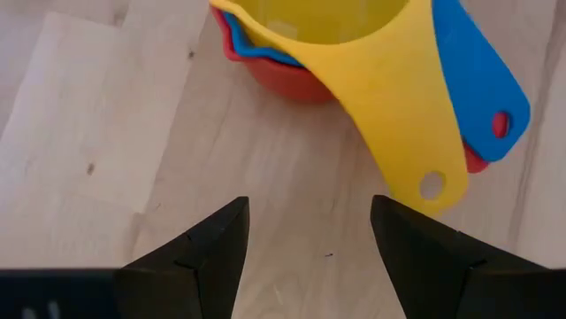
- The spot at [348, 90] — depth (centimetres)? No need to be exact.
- 9 centimetres.
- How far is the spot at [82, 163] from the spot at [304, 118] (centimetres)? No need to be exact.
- 13 centimetres.
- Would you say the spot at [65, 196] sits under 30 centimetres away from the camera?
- Yes.
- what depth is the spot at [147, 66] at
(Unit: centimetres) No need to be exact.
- 16 centimetres.
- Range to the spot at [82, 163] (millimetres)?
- 158 millimetres.
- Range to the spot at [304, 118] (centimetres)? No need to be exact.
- 16 centimetres.
